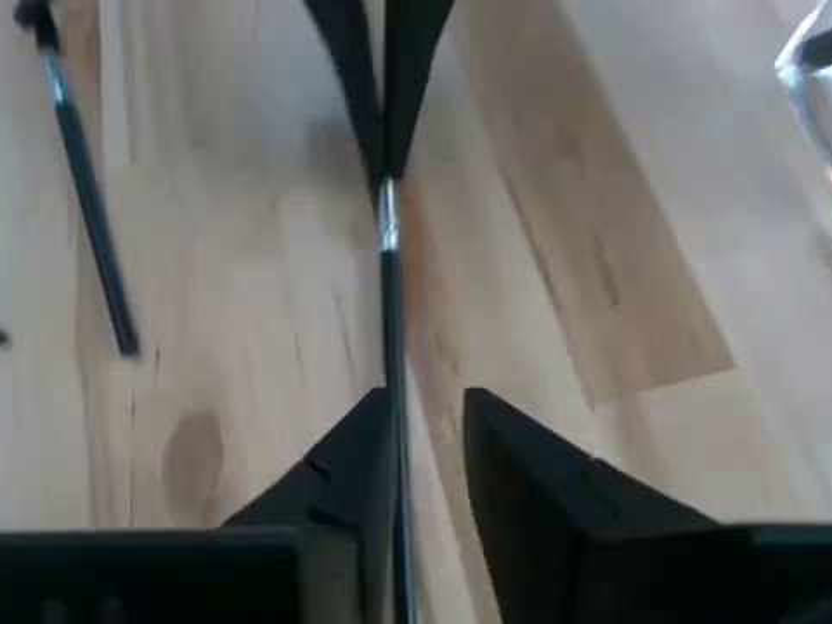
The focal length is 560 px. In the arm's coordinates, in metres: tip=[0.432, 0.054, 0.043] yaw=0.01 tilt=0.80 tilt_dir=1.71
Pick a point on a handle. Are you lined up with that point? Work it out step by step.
Handle: at (387, 347)
Spot straight below the gripper: (445, 454)
Gap right in the image ≈ -0.016 m
Gap up in the image ≈ 0.031 m
Image right, in the arm's axes = (cos(yaw), sin(yaw)) = (cos(0.01), sin(0.01)) = (1.000, 0.010)
Image up, in the arm's axes = (-sin(yaw), cos(yaw)) = (-0.010, 1.000)
Move = gap right × image right + gap up × image up = -0.016 × (1.000, 0.010) + 0.031 × (-0.010, 1.000) = (-0.016, 0.031) m
New position = tip + move = (0.432, 0.054) + (-0.016, 0.031) = (0.416, 0.085) m
Length of the move = √((-0.016)² + 0.031²) = 0.035 m
Lined up (within 0.02 m)? 0.035 ≥ 0.02, so no
